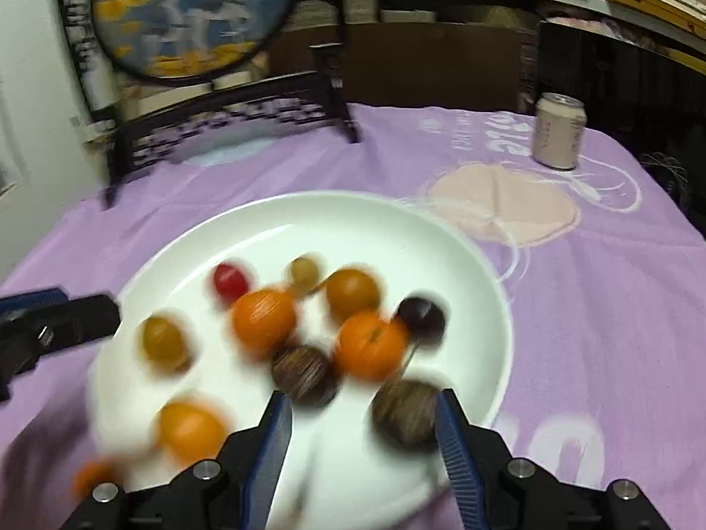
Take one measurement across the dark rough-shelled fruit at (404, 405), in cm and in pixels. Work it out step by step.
True size ≈ 3.3 cm
Edge pixels: (399, 448), (408, 377)
Size in pixels = sqrt((408 - 399)^2 + (448 - 377)^2) = 72 px
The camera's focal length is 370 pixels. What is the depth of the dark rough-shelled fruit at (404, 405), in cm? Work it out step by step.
Depth = focal length * true size / size in pixels = 370 * 3.3 / 72 = 17.0 cm
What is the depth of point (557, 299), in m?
0.238
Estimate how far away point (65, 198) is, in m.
1.000
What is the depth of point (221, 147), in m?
0.501
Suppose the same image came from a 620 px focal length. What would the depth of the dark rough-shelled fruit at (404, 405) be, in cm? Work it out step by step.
Depth = focal length * true size / size in pixels = 620 * 3.3 / 72 = 28.4 cm
